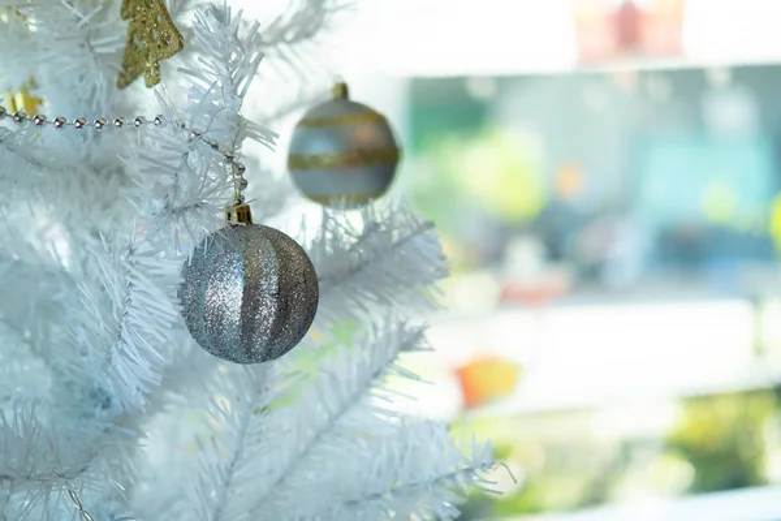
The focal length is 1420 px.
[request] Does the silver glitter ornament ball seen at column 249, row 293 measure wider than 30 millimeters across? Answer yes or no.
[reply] yes
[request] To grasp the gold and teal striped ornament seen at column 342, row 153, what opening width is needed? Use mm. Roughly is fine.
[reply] 61 millimeters
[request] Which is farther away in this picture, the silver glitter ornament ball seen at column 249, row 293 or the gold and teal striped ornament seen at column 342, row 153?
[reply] the gold and teal striped ornament
